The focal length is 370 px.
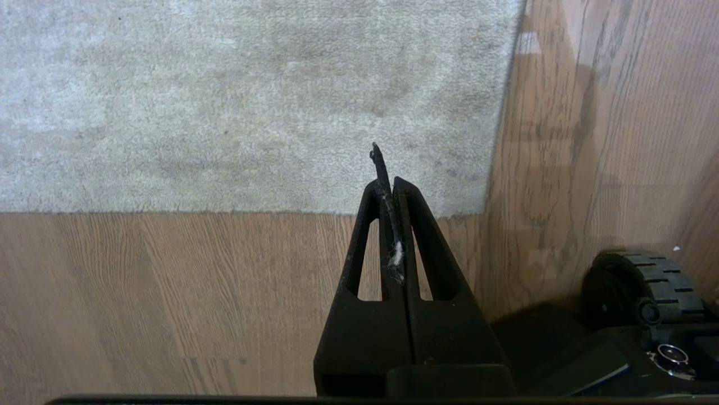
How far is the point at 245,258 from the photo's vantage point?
21.13 inches

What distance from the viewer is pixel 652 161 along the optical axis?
46.0cm

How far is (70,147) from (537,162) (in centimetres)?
60.6

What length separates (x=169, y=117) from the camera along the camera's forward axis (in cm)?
44.6

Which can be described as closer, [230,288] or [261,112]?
[261,112]

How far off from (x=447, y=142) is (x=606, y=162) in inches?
8.52

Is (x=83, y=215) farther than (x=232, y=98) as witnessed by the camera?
Yes

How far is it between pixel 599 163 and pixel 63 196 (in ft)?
2.370

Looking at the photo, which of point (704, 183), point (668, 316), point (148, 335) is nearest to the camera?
point (668, 316)

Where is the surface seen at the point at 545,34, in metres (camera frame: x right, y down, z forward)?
(0.211, -0.193, 0.406)

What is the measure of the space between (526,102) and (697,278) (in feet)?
1.283

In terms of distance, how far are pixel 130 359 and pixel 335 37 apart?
24.97 inches

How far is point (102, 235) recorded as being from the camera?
53.2 centimetres

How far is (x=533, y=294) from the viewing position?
55.2 centimetres

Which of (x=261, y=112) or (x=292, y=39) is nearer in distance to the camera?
(x=292, y=39)

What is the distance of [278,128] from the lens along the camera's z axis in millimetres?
447

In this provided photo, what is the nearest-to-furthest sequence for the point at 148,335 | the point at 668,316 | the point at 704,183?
the point at 668,316, the point at 704,183, the point at 148,335

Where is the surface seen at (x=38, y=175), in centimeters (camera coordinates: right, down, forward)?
(-43.5, -4.0, 49.0)

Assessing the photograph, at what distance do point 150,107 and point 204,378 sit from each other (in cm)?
47.3

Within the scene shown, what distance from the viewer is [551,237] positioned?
1.675ft

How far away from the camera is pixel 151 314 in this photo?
1.938 feet

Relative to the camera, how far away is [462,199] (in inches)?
18.33

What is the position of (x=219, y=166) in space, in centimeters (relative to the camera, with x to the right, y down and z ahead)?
(-17.9, -5.1, 46.9)
